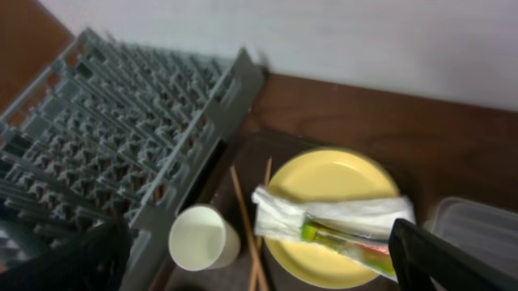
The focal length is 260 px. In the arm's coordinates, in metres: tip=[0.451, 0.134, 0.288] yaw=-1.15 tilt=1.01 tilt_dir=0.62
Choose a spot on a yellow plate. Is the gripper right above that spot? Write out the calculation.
Yellow plate: at (324, 174)
Where the gripper would land: (326, 286)
Error right in the picture ≈ 0.017 m
Error up in the picture ≈ 0.149 m
Picture right, in the arm's axes = (cos(yaw), sin(yaw)) = (cos(-1.15), sin(-1.15)) = (0.408, -0.913)
Picture up, in the arm's axes = (-sin(yaw), cos(yaw)) = (0.913, 0.408)
Move = error right · picture right + error up · picture up = 0.017 · (0.408, -0.913) + 0.149 · (0.913, 0.408) = (0.143, 0.045) m
New position = tip + move = (0.451, 0.134) + (0.143, 0.045) = (0.594, 0.179) m
Length of the move = √(0.143² + 0.045²) = 0.150 m
Lined up (within 0.02 m)? 0.150 ≥ 0.02, so no
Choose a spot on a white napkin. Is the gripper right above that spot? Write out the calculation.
White napkin: at (324, 212)
Where the gripper would land: (326, 286)
Error right in the picture ≈ 0.012 m
Error up in the picture ≈ 0.085 m
Picture right, in the arm's axes = (cos(yaw), sin(yaw)) = (cos(-1.15), sin(-1.15)) = (0.408, -0.913)
Picture up, in the arm's axes = (-sin(yaw), cos(yaw)) = (0.913, 0.408)
Move = error right · picture right + error up · picture up = 0.012 · (0.408, -0.913) + 0.085 · (0.913, 0.408) = (0.083, 0.024) m
New position = tip + move = (0.451, 0.134) + (0.083, 0.024) = (0.534, 0.158) m
Length of the move = √(0.083² + 0.024²) = 0.086 m
Lined up (within 0.02 m)? 0.086 ≥ 0.02, so no
